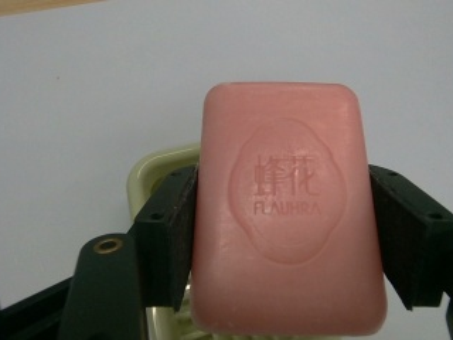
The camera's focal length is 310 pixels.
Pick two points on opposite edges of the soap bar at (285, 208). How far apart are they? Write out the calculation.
Actual span ≈ 4.7 cm
Opposite edges: (197, 208), (373, 208)
Span in pixels = 373 - 197 = 176 px
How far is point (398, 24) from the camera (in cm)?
30.2
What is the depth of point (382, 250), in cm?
8.2
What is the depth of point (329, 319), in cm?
7.2
